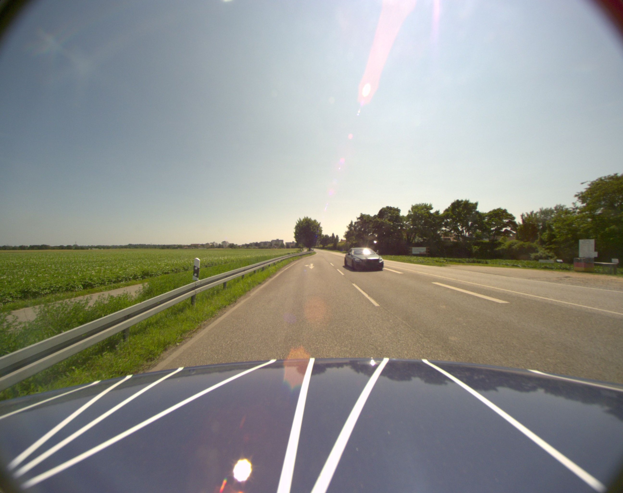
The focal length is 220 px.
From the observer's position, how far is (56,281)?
1059 centimetres

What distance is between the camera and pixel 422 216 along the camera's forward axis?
54.0m

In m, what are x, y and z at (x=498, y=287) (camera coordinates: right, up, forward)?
(7.09, -1.46, 8.36)

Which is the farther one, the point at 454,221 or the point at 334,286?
the point at 454,221

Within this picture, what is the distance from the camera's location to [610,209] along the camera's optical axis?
32.0 m

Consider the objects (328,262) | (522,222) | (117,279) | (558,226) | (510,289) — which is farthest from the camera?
(522,222)

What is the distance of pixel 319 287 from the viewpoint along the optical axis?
8984 mm

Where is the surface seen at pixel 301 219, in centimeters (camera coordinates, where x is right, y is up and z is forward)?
(-381, 955, 7059)

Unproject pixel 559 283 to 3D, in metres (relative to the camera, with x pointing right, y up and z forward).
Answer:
(11.86, -1.65, 10.52)

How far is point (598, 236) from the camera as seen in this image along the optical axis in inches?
1358

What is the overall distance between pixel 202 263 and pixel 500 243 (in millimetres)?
74628

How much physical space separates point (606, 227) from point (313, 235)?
53.9 m

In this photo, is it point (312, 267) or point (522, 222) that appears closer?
point (312, 267)

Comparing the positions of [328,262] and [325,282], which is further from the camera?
[328,262]

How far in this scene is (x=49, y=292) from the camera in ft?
29.7

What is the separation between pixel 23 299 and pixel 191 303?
821 cm

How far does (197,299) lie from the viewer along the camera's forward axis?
6579 millimetres

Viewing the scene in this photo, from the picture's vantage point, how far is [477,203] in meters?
54.7

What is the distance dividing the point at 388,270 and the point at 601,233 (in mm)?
41599

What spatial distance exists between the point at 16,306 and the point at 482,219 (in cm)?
6960

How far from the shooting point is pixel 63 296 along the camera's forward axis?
8699mm

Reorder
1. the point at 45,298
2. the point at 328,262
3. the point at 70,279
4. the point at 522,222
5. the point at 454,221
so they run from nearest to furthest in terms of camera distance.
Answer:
the point at 45,298, the point at 70,279, the point at 328,262, the point at 454,221, the point at 522,222

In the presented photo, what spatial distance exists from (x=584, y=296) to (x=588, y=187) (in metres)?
43.9
